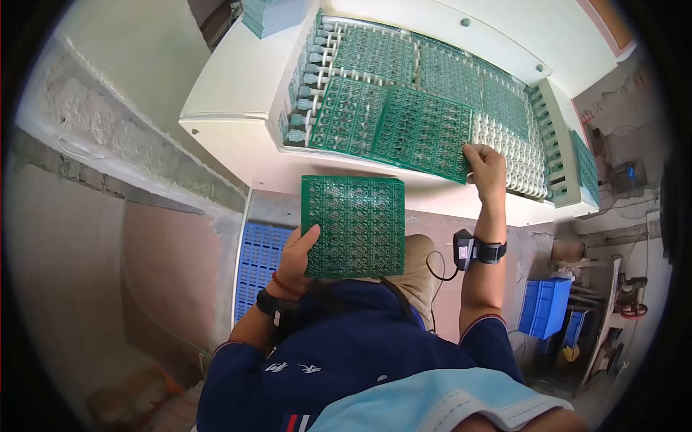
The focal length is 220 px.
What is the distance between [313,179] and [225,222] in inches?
41.68

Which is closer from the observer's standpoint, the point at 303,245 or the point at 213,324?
the point at 303,245

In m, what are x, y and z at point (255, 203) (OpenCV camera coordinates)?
(-0.495, -0.031, 1.237)

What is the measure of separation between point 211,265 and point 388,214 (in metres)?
1.182

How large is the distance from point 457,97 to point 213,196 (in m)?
0.911

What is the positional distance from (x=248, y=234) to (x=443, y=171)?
1.119m

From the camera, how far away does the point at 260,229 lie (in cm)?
119.8

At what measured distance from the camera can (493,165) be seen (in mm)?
279

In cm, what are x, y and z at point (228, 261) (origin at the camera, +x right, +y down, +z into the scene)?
(-66.0, 31.4, 117.3)

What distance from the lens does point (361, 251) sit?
1.164 ft

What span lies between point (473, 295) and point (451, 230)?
41.82 inches

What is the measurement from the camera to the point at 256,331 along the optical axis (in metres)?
0.311

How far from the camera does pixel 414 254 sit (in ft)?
2.181

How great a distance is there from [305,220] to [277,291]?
0.131 metres

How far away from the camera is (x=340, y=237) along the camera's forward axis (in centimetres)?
35.1

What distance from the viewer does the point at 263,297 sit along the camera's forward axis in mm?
343

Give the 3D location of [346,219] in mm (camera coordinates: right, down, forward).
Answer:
(10, 18, 353)

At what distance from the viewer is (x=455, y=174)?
0.328 meters

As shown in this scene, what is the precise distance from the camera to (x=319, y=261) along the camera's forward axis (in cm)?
34.5
